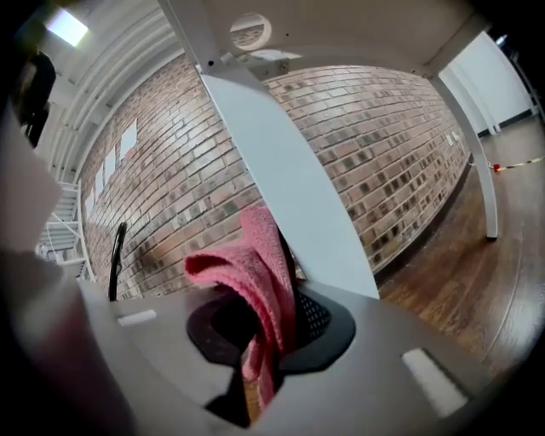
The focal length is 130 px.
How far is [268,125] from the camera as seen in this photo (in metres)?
0.105

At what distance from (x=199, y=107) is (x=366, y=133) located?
0.855 meters

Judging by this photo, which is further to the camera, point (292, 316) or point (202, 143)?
point (202, 143)

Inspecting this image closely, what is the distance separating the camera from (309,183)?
0.102 meters

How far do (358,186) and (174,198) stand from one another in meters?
0.804

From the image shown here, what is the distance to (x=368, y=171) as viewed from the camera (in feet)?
1.526

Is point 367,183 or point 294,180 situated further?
point 367,183

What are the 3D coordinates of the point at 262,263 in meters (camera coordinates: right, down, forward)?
(-0.009, 0.034, 0.085)

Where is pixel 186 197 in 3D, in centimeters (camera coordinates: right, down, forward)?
(-39.2, -6.9, 49.2)

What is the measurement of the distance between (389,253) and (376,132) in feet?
1.895

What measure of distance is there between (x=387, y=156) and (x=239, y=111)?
69.0 cm

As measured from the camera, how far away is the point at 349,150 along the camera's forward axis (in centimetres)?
47.1

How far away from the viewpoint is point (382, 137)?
466 mm

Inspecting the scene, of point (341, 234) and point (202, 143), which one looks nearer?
point (341, 234)

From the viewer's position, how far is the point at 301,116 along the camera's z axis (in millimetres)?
484

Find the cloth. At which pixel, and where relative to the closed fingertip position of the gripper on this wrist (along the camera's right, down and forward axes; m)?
[256,265], offset (-0.006, -0.019, -0.027)

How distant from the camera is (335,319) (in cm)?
4.6

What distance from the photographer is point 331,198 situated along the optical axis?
0.334 feet

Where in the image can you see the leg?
(281, 188)
